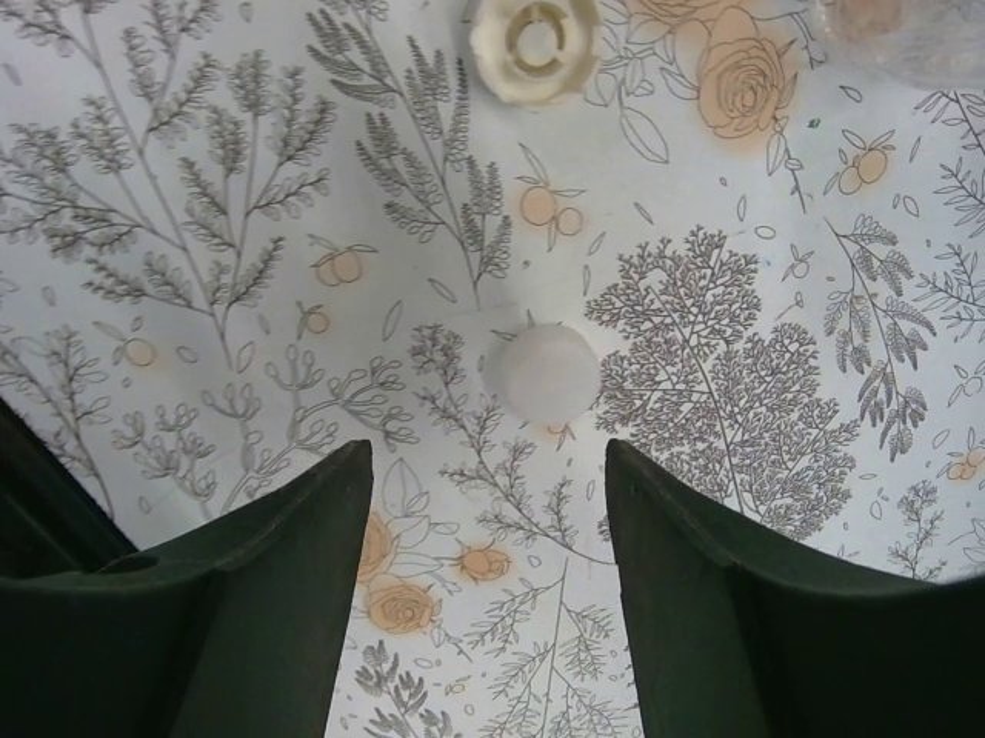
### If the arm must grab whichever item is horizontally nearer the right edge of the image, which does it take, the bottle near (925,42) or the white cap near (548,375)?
The bottle.

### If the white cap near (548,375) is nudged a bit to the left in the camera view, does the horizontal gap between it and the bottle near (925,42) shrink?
No.

